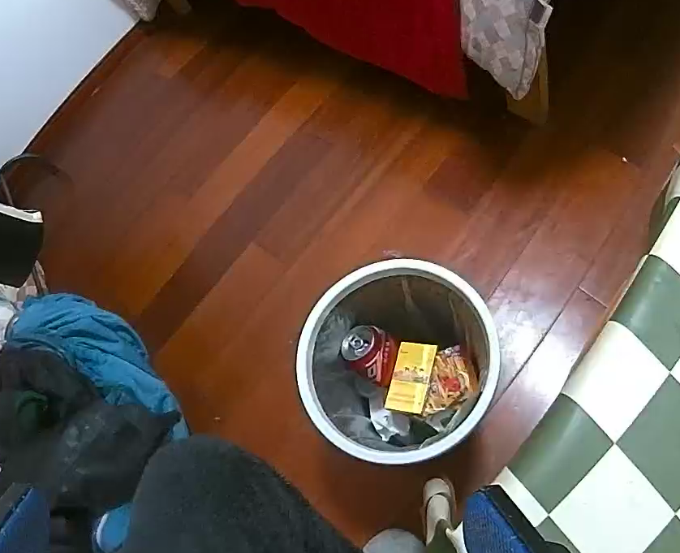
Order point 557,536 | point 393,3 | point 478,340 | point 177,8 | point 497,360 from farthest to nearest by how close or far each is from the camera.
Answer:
point 177,8 → point 393,3 → point 478,340 → point 497,360 → point 557,536

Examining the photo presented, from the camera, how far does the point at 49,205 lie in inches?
56.93

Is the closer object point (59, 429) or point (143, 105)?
point (59, 429)

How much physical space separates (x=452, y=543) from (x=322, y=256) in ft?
2.389

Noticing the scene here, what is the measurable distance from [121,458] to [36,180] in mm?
1299

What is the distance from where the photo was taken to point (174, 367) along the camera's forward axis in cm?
102.2

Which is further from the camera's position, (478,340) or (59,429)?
(59,429)

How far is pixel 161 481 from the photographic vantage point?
0.415 meters

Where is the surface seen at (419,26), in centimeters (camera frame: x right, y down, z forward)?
(16.6, -48.0, 87.2)

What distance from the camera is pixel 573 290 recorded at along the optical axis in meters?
0.829

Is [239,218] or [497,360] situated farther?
[239,218]

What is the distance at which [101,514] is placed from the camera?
689mm

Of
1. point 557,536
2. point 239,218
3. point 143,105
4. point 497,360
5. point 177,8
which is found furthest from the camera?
point 177,8

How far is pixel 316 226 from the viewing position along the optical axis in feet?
3.464

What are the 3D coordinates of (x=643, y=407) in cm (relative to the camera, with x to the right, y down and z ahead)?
(24.7, 9.2, 33.7)

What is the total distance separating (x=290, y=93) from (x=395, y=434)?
0.919 meters

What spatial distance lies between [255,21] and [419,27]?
81.1 centimetres

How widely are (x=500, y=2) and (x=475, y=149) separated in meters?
0.366

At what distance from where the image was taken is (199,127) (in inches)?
52.39

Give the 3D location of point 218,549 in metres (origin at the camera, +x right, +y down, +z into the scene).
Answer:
(-0.100, 0.237, 0.381)

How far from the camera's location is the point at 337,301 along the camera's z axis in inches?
25.79

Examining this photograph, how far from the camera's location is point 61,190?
1.457 metres

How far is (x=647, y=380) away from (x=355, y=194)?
789 mm
